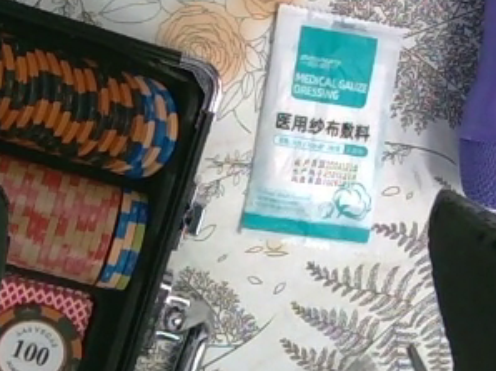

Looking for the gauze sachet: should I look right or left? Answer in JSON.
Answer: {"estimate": "right"}
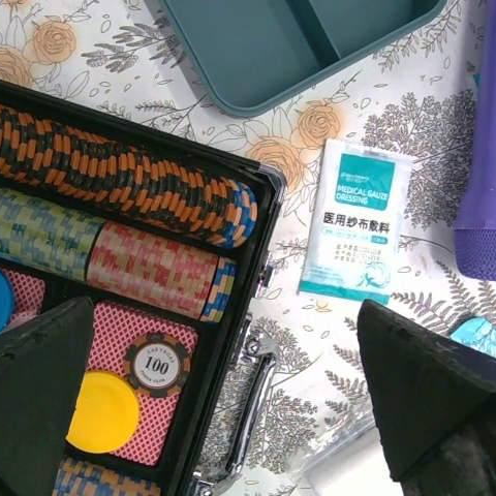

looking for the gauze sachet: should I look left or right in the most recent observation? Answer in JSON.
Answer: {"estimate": "right"}
